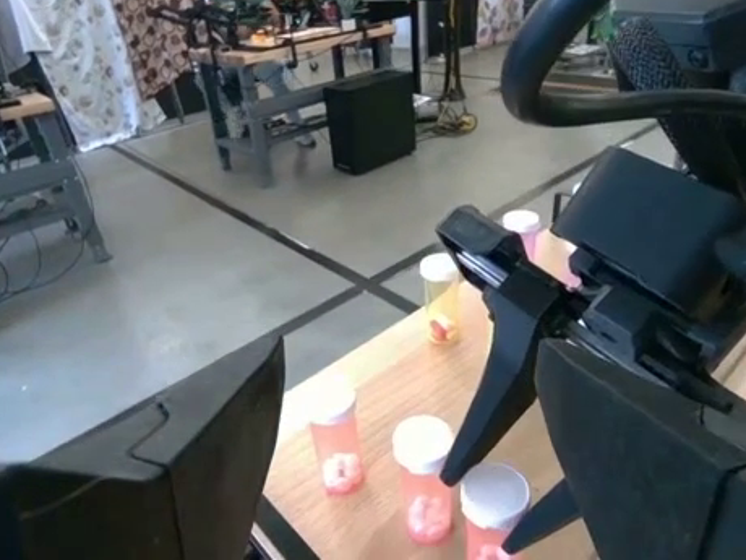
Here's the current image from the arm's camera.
* **alignment offset from the tool axis to the pink bottle @ (331, 424):** 3.0 centimeters left, 9.9 centimeters down
* **the white cap @ (493, 487) approach-axis distance ahead of gripper:** 6.8 centimeters
* **alignment offset from the tool axis to the white cap @ (493, 487):** 3.7 centimeters right, 9.5 centimeters down
* **estimated depth of the pink bottle @ (331, 424):** 25.2 centimeters
